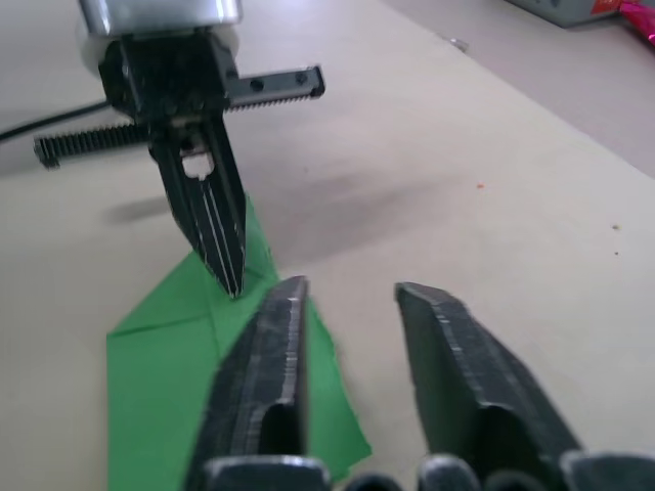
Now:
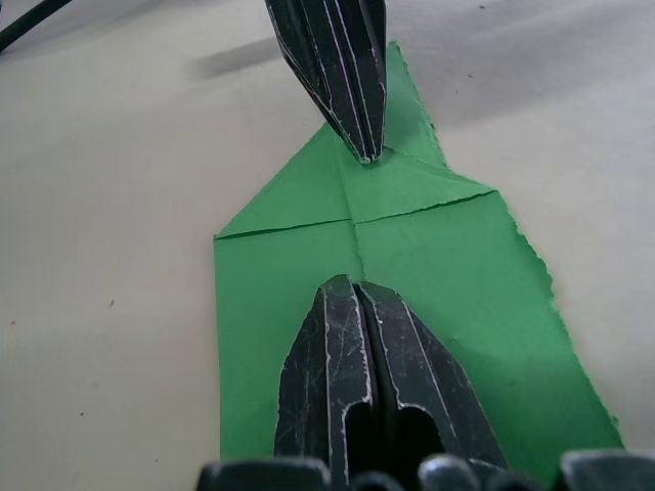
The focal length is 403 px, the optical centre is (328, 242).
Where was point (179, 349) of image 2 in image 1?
[79, 445]
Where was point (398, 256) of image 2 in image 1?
hidden
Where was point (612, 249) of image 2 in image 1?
[385, 342]
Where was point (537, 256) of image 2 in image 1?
[342, 350]
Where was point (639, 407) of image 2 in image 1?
[396, 441]
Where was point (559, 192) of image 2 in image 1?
[356, 308]
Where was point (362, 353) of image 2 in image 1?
on the gripper
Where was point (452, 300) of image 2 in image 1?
hidden
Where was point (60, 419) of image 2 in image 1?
out of view
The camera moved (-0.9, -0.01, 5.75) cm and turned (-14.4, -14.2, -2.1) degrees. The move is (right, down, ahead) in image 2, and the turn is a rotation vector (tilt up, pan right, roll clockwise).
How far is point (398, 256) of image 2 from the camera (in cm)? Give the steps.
In image 1: hidden, so can't triangulate
Depth by eye: about 10.6 cm
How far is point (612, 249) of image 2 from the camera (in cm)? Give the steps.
In image 1: (385, 342)
Lens distortion: small
Corrected for the turn = (385, 342) rotated by (14.4, 14.2, 2.1) degrees = (488, 245)
Disparity in x = 488 - 612 = -124 px
Pixels from centre = 488 - 328 = 160 px
Depth = (focal length * move right - pixels from centre * move ahead) / disparity = (403 * (-0.9) - 160 * 5.75) / (-124) = (-362.7 - 920) / (-124) = -1282.7 / (-124) = 10.3 cm
